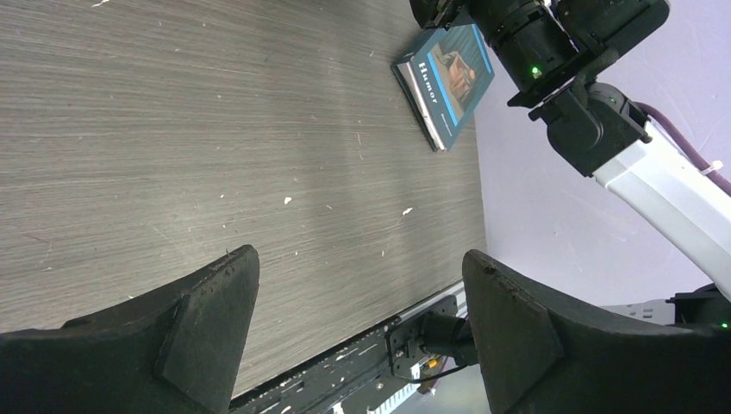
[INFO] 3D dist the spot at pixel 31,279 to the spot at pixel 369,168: 38.6 cm
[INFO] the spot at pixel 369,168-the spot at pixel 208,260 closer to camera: the spot at pixel 208,260
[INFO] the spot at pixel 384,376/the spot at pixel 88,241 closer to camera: the spot at pixel 88,241
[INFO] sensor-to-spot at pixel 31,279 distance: 26.3 cm
